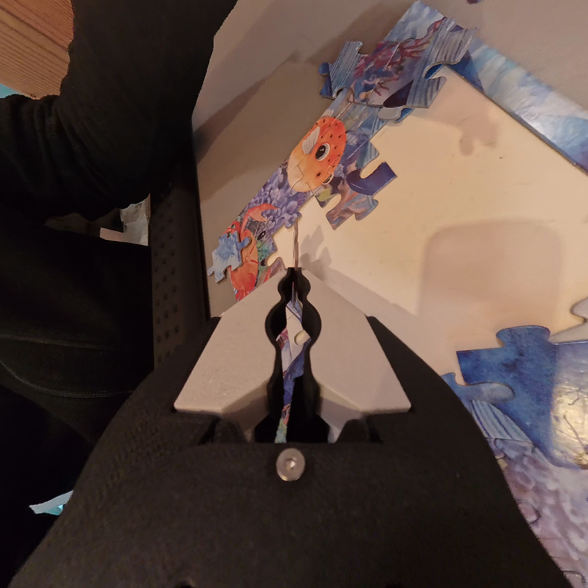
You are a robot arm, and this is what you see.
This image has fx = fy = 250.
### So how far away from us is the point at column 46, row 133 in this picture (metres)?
0.254 metres

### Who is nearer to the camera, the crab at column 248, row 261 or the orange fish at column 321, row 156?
the orange fish

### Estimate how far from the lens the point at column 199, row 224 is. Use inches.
11.2 inches

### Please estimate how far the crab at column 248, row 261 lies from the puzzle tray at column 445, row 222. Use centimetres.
15.0 centimetres

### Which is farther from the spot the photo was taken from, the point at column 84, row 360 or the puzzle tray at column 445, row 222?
the point at column 84, row 360

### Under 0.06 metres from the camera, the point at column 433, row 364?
no

